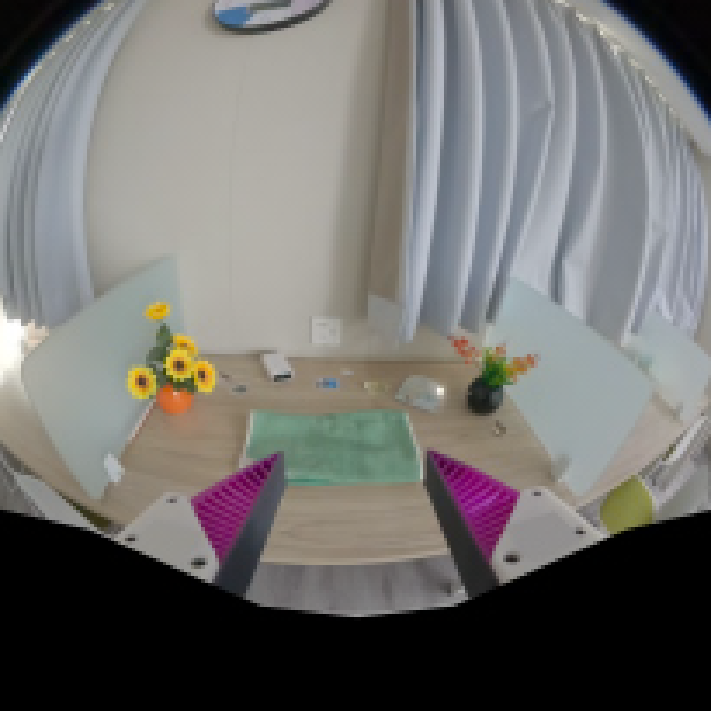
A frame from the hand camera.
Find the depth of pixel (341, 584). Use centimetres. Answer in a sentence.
Pixel (341, 584) is at a depth of 99.3 centimetres.
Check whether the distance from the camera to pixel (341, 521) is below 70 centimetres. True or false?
true
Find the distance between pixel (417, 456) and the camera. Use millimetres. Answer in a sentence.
The z-distance from the camera to pixel (417, 456) is 458 millimetres.
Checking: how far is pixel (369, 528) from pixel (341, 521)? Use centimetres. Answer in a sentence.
The 3D distance between pixel (369, 528) and pixel (341, 521) comes to 3.8 centimetres.
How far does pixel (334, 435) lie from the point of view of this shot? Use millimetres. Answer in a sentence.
Pixel (334, 435) lies at roughly 472 millimetres from the camera.
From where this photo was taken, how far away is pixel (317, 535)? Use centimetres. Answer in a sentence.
Pixel (317, 535) lies at roughly 34.1 centimetres from the camera.
